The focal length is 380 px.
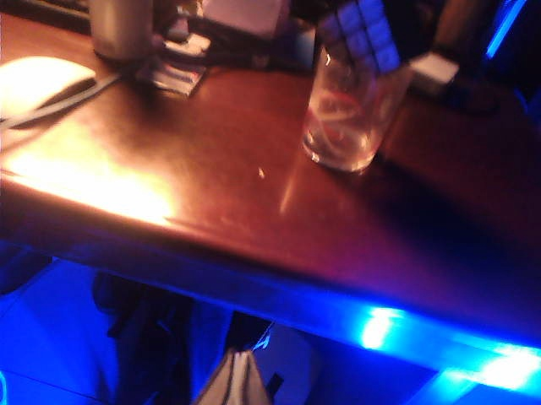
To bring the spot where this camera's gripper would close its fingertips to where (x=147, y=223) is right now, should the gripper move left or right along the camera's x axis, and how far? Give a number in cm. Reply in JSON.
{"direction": "left", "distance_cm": 8.1}

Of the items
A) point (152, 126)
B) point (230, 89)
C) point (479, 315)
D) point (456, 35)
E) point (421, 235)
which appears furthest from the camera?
point (456, 35)

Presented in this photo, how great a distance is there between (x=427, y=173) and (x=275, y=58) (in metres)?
0.255

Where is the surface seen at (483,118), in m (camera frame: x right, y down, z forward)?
(0.270, -0.112, 0.507)

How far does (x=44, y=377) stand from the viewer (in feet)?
2.858

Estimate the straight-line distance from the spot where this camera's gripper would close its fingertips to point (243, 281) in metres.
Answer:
0.177

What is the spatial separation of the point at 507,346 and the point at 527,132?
0.353m

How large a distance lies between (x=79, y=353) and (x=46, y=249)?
779 millimetres

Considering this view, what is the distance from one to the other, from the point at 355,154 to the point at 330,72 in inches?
3.05

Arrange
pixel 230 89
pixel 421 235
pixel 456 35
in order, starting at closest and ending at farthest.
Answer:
1. pixel 421 235
2. pixel 230 89
3. pixel 456 35

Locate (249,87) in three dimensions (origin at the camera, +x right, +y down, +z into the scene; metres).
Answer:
(-0.032, -0.135, 0.446)

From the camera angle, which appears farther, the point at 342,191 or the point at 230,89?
the point at 230,89

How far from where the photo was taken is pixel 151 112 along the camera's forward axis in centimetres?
36.8

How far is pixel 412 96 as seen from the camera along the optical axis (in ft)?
1.701

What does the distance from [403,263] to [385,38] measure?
0.165 m

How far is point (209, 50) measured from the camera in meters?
0.489

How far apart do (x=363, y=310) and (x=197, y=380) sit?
524mm

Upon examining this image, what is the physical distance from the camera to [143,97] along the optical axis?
385 mm

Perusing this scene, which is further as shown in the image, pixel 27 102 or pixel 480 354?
pixel 27 102

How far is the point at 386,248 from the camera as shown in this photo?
292mm

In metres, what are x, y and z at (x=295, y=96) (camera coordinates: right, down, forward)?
(0.021, -0.126, 0.452)

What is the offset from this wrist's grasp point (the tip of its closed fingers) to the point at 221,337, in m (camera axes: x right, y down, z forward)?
(-0.096, 0.211, 0.619)

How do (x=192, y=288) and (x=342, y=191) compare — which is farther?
(x=342, y=191)

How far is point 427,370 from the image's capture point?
1.192 feet

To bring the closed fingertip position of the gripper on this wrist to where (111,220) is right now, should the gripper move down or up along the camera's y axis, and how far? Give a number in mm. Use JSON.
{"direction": "up", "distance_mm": 26}

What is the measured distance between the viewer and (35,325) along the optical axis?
941 millimetres

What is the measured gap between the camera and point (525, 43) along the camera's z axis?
0.851 m
